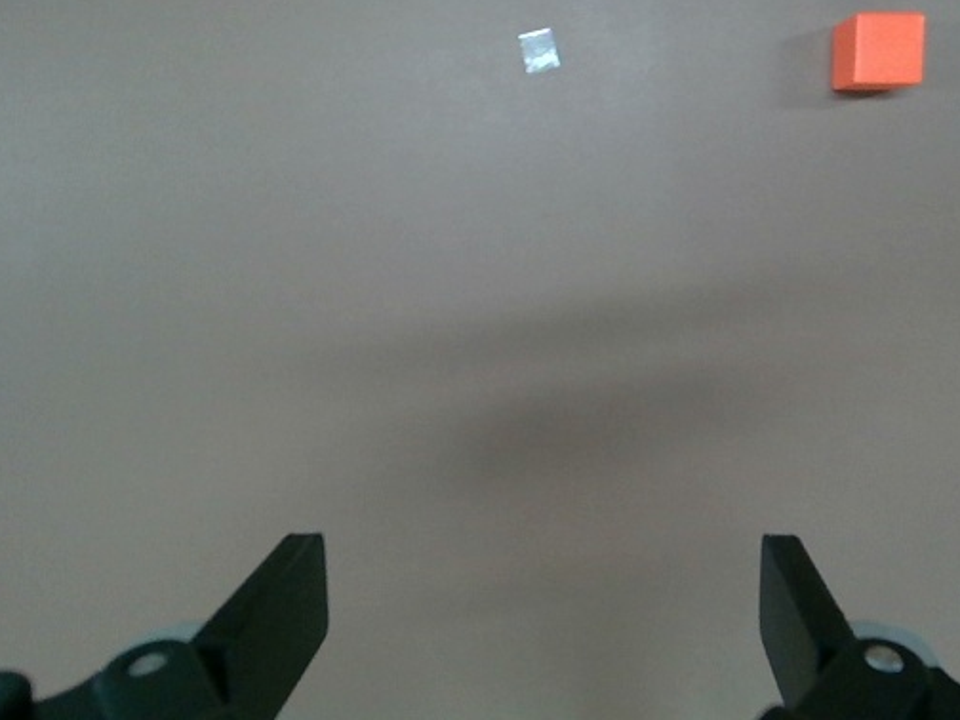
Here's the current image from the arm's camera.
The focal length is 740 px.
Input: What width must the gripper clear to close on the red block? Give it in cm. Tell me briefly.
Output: The red block: about 6.1 cm.
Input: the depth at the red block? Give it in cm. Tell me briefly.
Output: About 50.9 cm from the camera.
